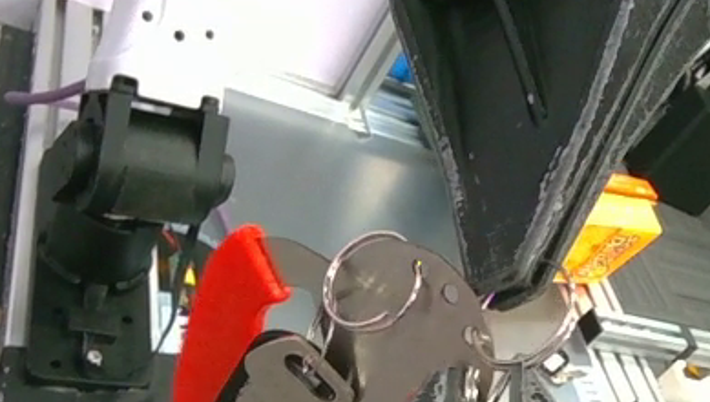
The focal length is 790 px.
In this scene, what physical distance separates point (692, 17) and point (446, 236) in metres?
0.627

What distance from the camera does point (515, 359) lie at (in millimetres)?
150

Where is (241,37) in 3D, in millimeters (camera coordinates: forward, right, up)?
(804, -103, 154)

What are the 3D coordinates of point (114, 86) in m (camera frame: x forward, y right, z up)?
(0.448, -0.123, 0.058)

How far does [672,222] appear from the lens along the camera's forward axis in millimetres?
3080

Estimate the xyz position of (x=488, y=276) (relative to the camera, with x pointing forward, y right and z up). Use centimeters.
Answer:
(15.5, 2.7, -1.5)

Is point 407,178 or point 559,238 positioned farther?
point 407,178

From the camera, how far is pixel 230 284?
20.5 centimetres

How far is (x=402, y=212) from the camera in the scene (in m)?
0.778

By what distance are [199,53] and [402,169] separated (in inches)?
15.47

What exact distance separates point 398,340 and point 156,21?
0.338 metres

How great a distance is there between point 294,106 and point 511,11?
664 mm

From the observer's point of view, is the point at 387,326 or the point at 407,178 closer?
the point at 387,326

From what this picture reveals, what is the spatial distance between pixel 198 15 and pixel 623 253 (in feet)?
1.648

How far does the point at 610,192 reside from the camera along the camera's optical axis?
0.774m

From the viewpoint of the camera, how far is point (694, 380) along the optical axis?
784 mm

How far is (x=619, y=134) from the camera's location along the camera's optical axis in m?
0.157

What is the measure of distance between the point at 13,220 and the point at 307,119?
321mm

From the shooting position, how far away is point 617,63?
0.493 ft

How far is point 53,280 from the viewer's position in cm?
52.4
